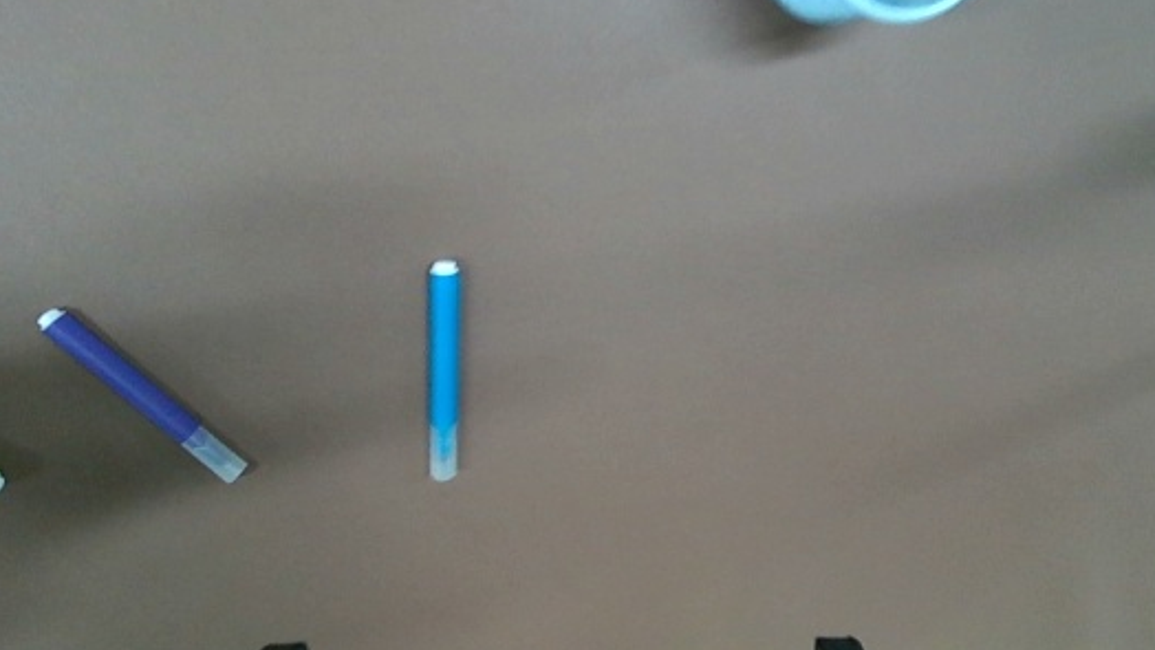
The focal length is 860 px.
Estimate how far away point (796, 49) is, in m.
0.470
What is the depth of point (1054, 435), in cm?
57.8
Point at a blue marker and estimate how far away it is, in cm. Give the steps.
Position in the image: (58, 325)
Endpoints: (44, 313), (238, 472)
Apparent span = sqrt((238 - 44)^2 + (472 - 313)^2) = 251 px
True span ≈ 13.1 cm
Distance from the camera = focal length * true span / apparent span = 860 * 13.1 / 251 = 44.9 cm
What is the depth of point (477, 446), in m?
0.521
